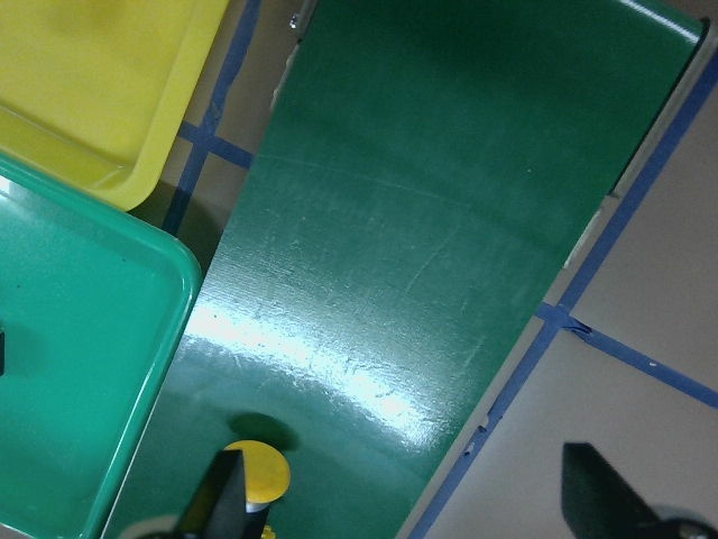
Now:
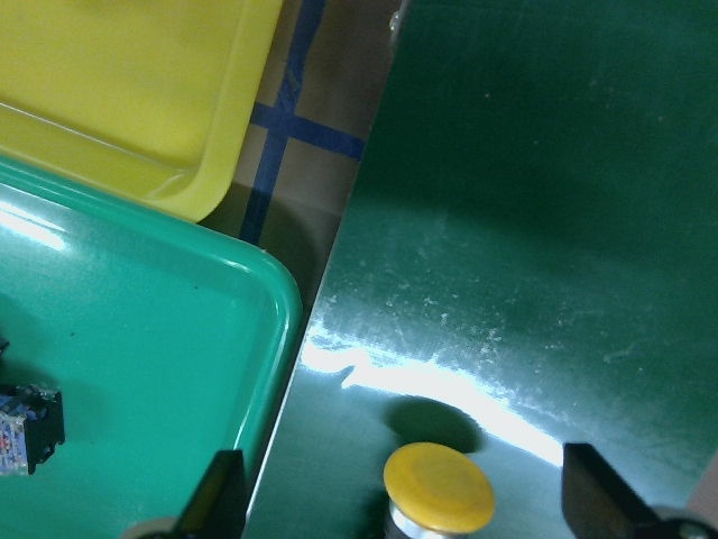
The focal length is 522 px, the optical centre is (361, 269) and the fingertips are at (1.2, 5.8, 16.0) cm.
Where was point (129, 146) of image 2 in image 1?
[83, 144]
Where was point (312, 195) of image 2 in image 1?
[222, 198]
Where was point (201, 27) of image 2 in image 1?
[147, 55]
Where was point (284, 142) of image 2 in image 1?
[205, 155]
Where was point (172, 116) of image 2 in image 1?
[119, 122]
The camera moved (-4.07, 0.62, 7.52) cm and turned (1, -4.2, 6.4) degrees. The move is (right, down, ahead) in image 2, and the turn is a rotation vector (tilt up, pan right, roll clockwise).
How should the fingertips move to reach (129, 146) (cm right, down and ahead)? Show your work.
In image 1: (83, 144)
Lens distortion: small
Corrected for the turn = (83, 144) rotated by (-1, 4.2, -6.4) degrees = (120, 186)
Shift in y = 186 - 146 = 40 px
Pixels from centre = 186 - 269 = -83 px
Depth = (focal length * move down - pixels from centre * move ahead) / shift = (522 * 0.62 - (-83) * 7.52) / 40 = (323.64 - (-624.16)) / 40 = 947.8 / 40 = 23.7 cm
Right of the camera = (x - centre x) * depth / focal length = (129 - 361) * 23.7 / 522 = -10.5 cm
Down from the camera = (y - centre y) * depth / focal length = (146 - 269) * 23.7 / 522 = -5.6 cm
From the fingertips = (right, down, depth) - fingertips = (-10.5, -5.6, 23.7) - (1.2, 5.8, 16.0) = (-11.7, -11.4, 7.7) cm
Between the fingers? no
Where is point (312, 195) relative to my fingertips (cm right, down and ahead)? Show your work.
In image 1: (222, 198)
Lens distortion: small
Corrected for the turn = (222, 198) rotated by (-1, 4.2, -6.4) degrees = (256, 222)
Shift in x = 256 - 312 = -56 px
Pixels from centre = 256 - 361 = -105 px
Depth = (focal length * move right - pixels from centre * move ahead) / shift = (522 * (-4.07) - (-105) * 7.52) / (-56) = (-2124.54 - (-789.6)) / (-56) = -1334.94 / (-56) = 23.8 cm
Right of the camera = (x - centre x) * depth / focal length = (312 - 361) * 23.8 / 522 = -2.2 cm
Down from the camera = (y - centre y) * depth / focal length = (195 - 269) * 23.8 / 522 = -3.4 cm
From the fingertips = (right, down, depth) - fingertips = (-2.2, -3.4, 23.8) - (1.2, 5.8, 16.0) = (-3.4, -9.2, 7.8) cm
Between the fingers? no
